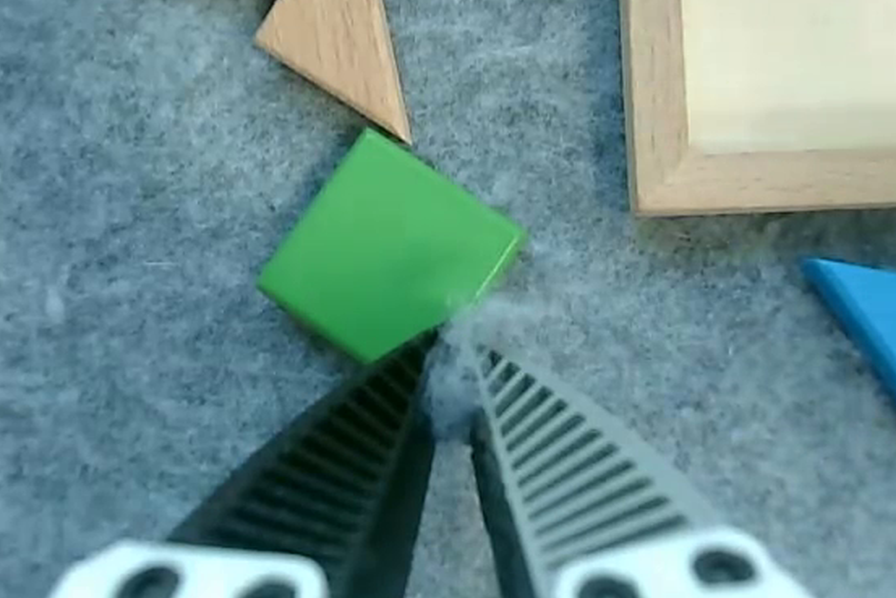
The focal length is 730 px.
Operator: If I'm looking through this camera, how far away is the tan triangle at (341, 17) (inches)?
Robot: That's 5.3 inches.
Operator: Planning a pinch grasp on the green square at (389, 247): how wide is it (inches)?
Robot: Approximately 1.3 inches.
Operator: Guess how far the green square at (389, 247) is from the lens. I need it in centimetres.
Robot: I'd estimate 12.9 centimetres.
